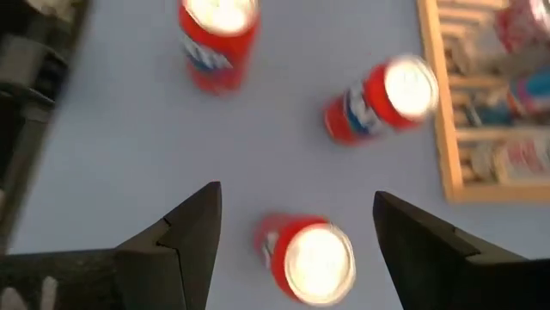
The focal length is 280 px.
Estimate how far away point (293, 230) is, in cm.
20.6
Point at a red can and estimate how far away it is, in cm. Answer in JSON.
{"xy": [218, 21], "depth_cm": 20.3}
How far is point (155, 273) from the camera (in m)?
0.039
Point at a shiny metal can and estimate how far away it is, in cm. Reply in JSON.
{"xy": [302, 245], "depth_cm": 19.5}
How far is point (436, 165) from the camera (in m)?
0.376
